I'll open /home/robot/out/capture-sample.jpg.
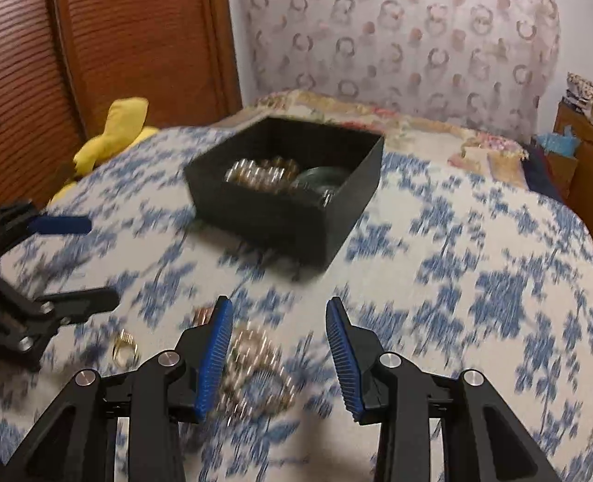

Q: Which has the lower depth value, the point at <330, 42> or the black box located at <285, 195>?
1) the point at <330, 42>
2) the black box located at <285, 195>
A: 2) the black box located at <285, 195>
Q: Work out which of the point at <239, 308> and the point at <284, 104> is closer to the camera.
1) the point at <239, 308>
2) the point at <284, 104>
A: 1) the point at <239, 308>
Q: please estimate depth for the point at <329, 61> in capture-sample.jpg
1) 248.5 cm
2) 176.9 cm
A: 2) 176.9 cm
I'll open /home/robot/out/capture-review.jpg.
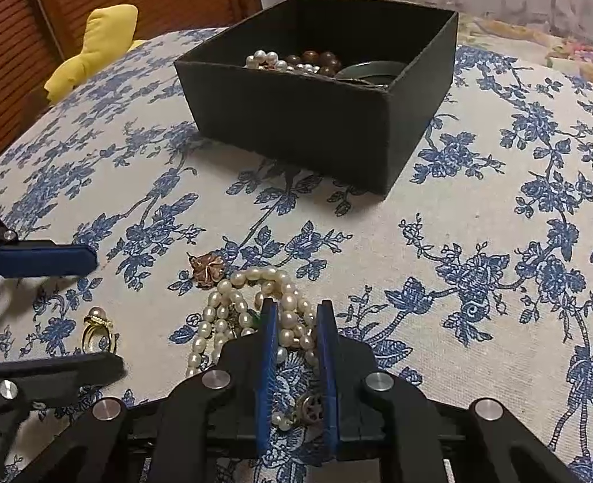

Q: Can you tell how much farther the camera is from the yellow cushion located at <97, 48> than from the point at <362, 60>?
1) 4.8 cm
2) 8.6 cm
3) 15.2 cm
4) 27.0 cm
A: 4) 27.0 cm
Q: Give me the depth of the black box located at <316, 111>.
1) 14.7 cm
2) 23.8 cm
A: 1) 14.7 cm
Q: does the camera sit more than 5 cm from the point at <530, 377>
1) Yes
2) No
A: 1) Yes
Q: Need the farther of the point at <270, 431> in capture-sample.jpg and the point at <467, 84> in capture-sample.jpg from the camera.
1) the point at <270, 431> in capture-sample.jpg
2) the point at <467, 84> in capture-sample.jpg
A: 2) the point at <467, 84> in capture-sample.jpg
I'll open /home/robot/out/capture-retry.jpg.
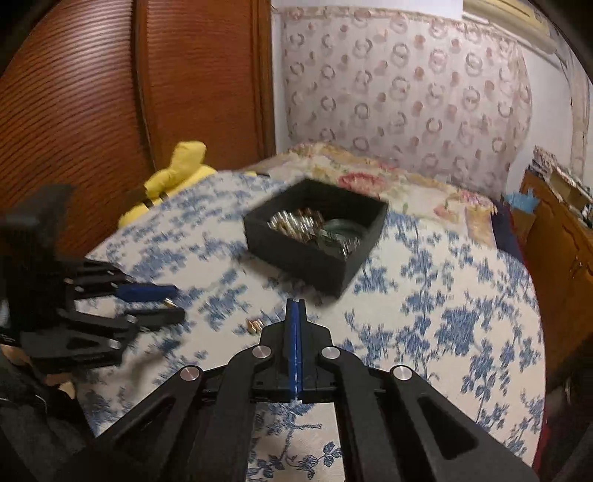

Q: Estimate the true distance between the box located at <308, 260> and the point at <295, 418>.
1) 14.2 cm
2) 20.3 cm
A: 1) 14.2 cm
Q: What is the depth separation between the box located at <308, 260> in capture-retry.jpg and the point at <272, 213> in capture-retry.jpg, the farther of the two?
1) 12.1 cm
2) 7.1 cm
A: 2) 7.1 cm
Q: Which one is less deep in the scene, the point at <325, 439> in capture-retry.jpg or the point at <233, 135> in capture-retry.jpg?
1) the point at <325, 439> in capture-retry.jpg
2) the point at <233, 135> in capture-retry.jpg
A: 1) the point at <325, 439> in capture-retry.jpg
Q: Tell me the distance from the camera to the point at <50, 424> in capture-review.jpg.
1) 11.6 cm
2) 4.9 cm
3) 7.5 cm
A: 1) 11.6 cm
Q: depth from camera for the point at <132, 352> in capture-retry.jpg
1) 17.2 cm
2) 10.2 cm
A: 1) 17.2 cm
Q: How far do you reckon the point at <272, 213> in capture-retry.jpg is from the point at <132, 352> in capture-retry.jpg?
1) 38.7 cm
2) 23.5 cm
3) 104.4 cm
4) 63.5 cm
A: 2) 23.5 cm
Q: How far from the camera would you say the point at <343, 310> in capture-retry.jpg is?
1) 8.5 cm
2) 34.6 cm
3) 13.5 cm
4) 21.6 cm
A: 4) 21.6 cm
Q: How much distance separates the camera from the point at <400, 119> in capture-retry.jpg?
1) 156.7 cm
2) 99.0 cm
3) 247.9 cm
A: 1) 156.7 cm
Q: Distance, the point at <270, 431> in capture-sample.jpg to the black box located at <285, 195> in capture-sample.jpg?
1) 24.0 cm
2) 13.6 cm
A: 2) 13.6 cm
